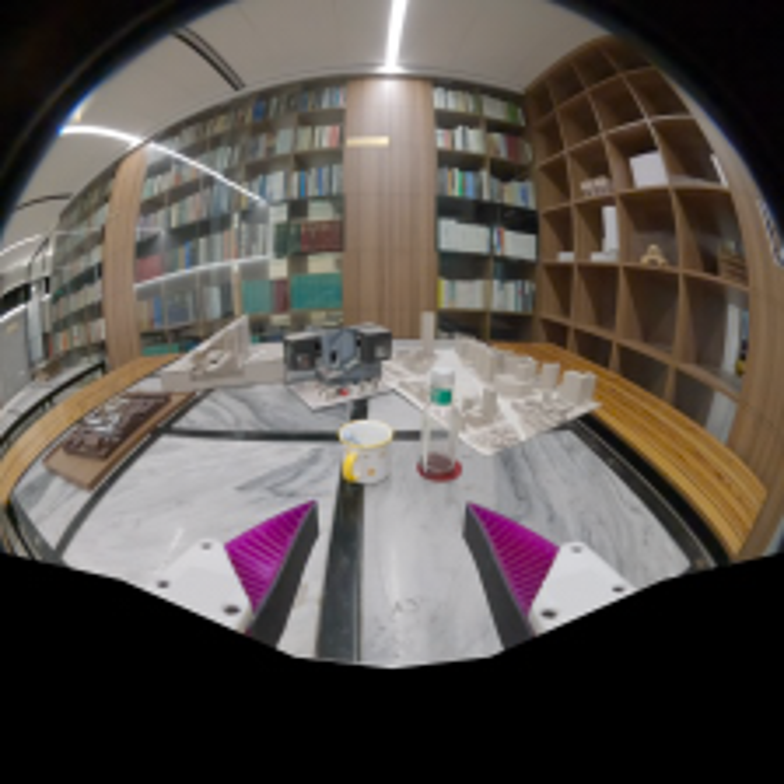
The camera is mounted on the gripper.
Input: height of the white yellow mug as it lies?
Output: Its top is 9.4 centimetres up.
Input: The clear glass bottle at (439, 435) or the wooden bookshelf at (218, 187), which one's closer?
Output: That's the clear glass bottle.
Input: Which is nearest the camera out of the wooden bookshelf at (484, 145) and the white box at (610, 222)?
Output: The white box is nearer the lens.
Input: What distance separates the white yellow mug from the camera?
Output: Estimated at 51.2 centimetres.
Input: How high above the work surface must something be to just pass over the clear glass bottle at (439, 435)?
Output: It reaches 20.0 centimetres.
